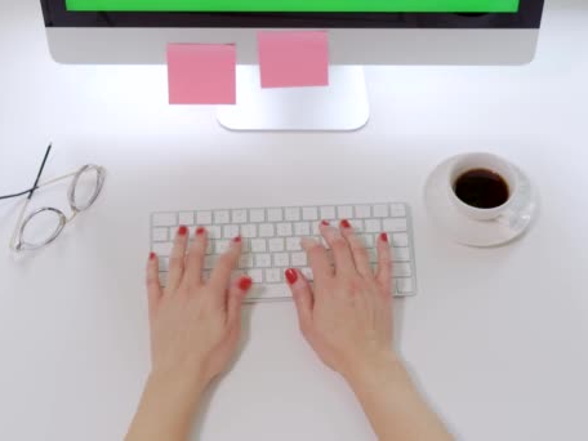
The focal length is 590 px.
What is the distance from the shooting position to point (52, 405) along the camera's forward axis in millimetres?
632

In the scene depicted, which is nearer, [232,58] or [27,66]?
[232,58]

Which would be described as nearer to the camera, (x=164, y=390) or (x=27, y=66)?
(x=164, y=390)

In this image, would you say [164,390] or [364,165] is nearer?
[164,390]

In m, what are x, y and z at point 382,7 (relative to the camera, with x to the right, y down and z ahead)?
(0.09, -0.23, 0.63)

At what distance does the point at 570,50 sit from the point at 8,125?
76 centimetres

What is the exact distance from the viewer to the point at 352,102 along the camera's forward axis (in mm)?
777

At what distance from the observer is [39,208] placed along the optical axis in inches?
28.6

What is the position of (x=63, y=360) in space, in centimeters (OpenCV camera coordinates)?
(-25, 15, 65)

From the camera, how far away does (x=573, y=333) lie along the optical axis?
656 mm

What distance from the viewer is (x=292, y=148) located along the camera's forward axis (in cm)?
76

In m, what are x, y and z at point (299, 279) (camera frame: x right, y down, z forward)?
(0.01, 0.07, 0.67)

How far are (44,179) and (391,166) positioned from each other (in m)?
0.44

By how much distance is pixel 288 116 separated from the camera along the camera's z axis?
30.3 inches

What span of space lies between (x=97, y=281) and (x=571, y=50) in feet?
2.28

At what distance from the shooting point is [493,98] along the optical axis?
79 centimetres

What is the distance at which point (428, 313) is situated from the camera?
667 millimetres

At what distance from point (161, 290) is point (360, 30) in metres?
0.36

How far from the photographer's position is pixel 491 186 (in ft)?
2.19

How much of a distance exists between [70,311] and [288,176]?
301 millimetres

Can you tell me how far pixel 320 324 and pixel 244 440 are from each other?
0.14 metres
